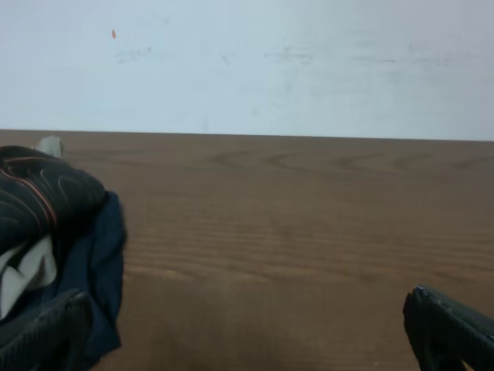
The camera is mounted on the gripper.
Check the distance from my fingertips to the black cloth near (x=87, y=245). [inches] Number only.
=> 10.7
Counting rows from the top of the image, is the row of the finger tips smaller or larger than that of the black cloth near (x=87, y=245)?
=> larger
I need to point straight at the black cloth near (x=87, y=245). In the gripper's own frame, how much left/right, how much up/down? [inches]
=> left: 6.1; down: 4.7
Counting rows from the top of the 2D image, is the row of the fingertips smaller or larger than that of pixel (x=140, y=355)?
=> smaller
